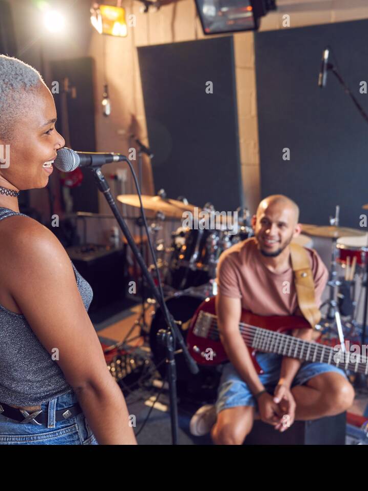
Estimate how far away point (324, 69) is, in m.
2.89
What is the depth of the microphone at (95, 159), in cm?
116.2
